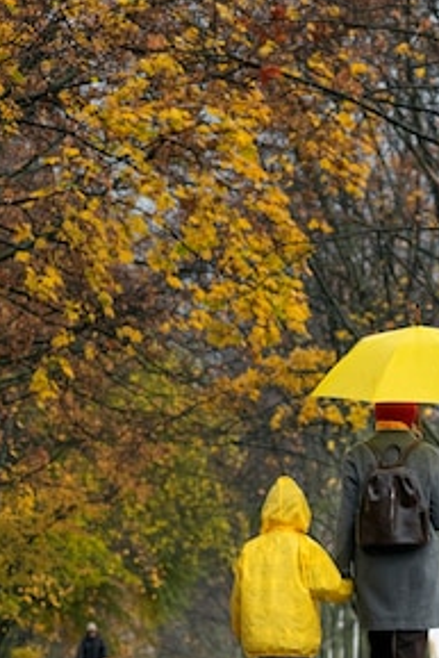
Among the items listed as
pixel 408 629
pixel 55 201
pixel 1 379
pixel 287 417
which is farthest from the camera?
pixel 287 417

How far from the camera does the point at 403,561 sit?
2525 cm

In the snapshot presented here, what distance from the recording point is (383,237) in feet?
218

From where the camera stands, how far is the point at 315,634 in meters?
25.3

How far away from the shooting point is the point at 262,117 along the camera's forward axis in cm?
3895

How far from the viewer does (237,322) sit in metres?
43.8

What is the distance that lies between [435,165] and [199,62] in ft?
56.9

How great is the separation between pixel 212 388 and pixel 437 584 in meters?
38.0

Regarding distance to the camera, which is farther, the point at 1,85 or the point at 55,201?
the point at 55,201

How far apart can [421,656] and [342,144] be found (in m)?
17.2

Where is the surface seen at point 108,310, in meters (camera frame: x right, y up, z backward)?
(-1.03, 0.17, -41.18)

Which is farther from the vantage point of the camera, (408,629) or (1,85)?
(1,85)

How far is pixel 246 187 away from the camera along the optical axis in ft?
135

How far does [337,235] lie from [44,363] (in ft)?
14.2

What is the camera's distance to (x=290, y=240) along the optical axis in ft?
138

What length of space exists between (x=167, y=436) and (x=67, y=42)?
3044 centimetres

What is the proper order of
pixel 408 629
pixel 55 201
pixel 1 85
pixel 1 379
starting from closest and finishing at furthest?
pixel 408 629, pixel 1 85, pixel 55 201, pixel 1 379

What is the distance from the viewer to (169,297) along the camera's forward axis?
179ft

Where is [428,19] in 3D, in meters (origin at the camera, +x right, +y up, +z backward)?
(2.65, 3.91, -56.64)

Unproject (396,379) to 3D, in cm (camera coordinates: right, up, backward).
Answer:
(104, -29, -2624)

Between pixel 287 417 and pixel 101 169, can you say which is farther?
pixel 287 417

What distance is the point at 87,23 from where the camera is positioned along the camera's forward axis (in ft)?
125

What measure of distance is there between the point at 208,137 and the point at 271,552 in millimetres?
13240
